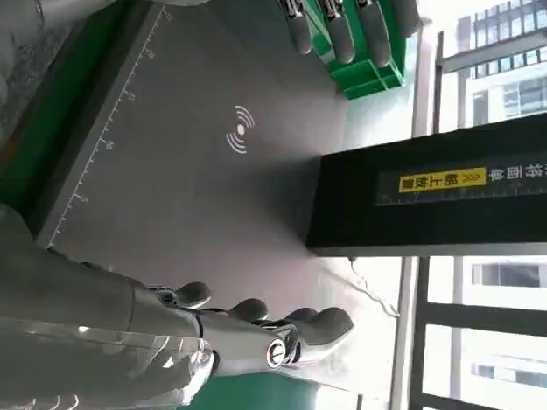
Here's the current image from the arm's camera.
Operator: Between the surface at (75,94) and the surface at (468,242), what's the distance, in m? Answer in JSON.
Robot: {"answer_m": 0.395}
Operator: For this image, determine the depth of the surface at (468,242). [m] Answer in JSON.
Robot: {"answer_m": 0.405}
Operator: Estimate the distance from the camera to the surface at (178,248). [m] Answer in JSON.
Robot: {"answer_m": 0.334}
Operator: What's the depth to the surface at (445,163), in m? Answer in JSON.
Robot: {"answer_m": 0.456}
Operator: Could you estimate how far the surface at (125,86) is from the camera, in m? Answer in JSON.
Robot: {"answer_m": 0.295}
